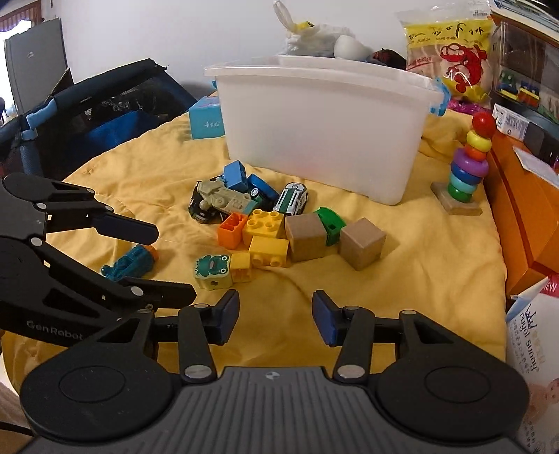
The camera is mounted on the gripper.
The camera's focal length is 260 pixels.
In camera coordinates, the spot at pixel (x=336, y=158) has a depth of 10.9 inches.
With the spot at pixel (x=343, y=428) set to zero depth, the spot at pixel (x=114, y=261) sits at 7.2 inches.
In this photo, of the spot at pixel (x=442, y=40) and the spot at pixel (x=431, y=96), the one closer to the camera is the spot at pixel (x=431, y=96).
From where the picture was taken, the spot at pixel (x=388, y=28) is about 19.8 inches away.
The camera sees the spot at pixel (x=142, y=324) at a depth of 3.0 inches.
